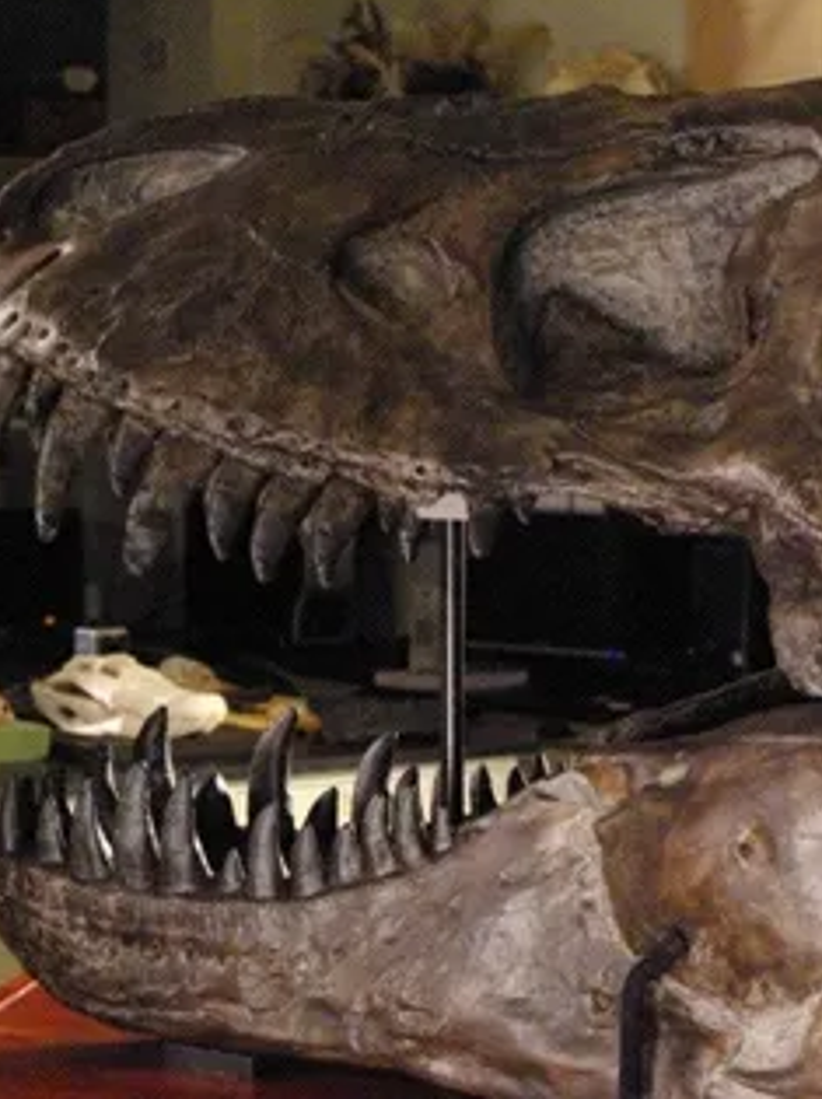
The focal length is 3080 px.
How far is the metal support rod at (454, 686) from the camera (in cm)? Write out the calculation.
Edges: (454, 519), (452, 816)
True size ≈ 18.9 cm
Size in pixels = √((454 - 452)² + (816 - 519)²) = 297 px
Depth = focal length · true size / size in pixels = 3080 · 18.9 / 297 = 196.0 cm
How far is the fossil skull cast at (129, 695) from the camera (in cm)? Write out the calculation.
Edges: (31, 697), (224, 699)
True size ≈ 26.8 cm
Size in pixels = √((224 - 31)² + (699 - 697)²) = 193 px
Depth = focal length · true size / size in pixels = 3080 · 26.8 / 193 = 427.7 cm
